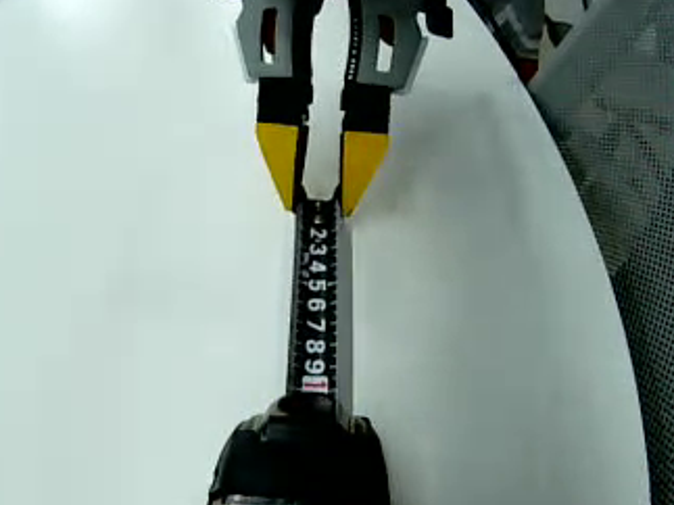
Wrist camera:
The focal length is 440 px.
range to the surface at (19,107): 36.5 centimetres
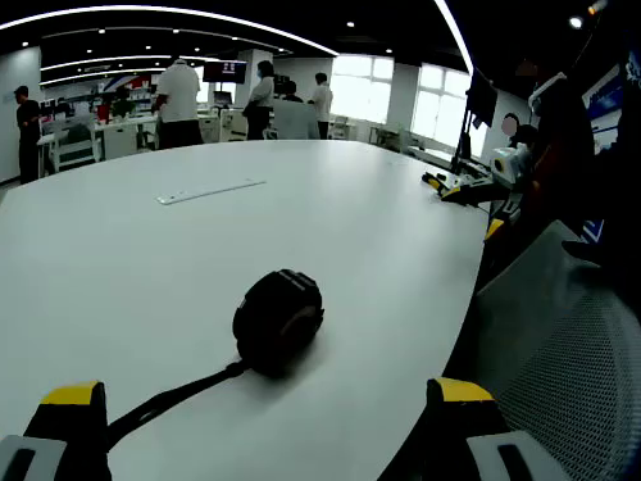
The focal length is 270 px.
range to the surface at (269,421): 19.0 centimetres
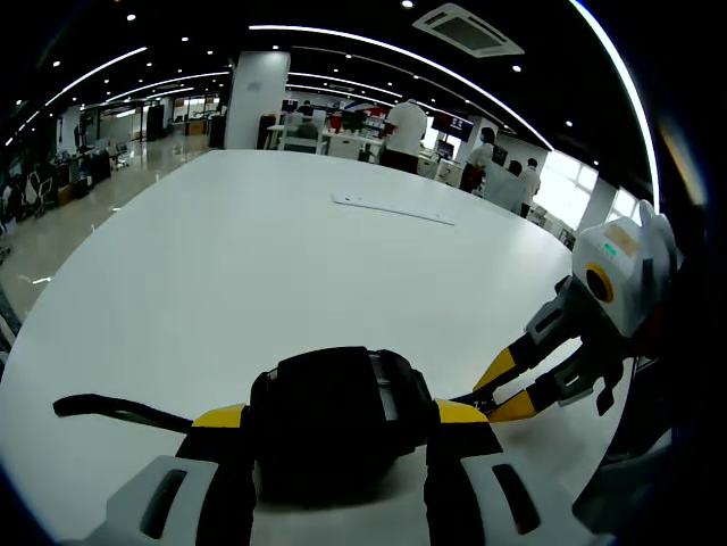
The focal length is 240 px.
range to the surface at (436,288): 28.2 centimetres
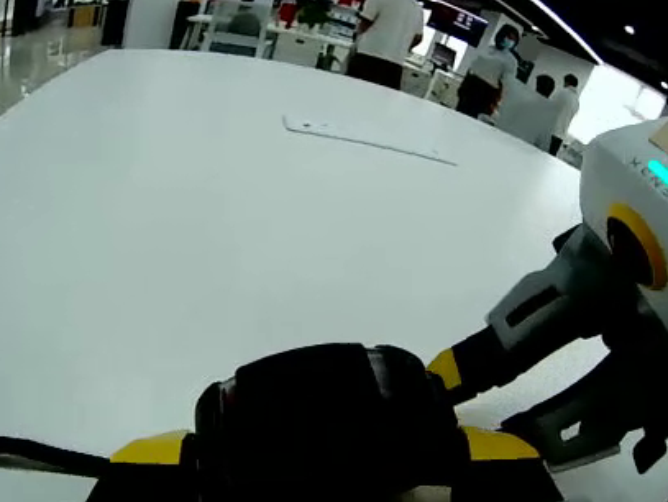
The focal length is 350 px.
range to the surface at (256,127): 41.4 centimetres
